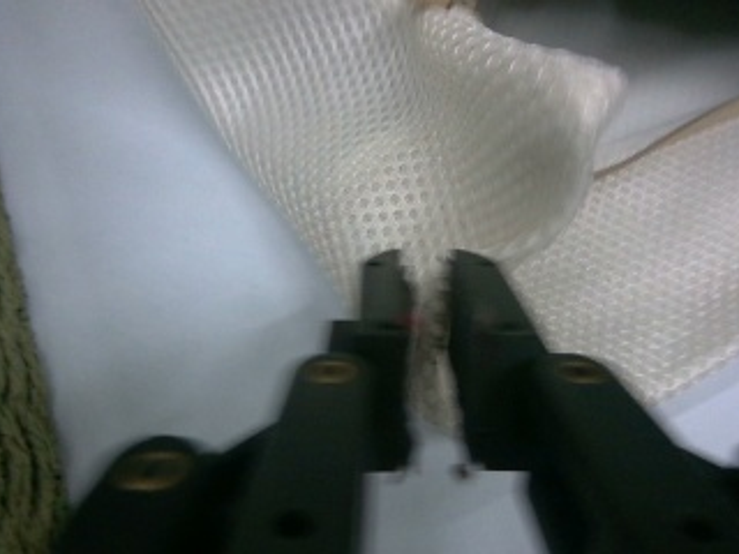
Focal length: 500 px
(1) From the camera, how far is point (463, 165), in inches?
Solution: About 5.4 inches
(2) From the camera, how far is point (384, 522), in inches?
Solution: About 5.2 inches
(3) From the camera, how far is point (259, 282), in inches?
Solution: About 6.4 inches
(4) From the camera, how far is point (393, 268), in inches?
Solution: About 4.0 inches
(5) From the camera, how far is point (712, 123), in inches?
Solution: About 6.7 inches
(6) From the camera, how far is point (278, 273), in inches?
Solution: About 6.4 inches
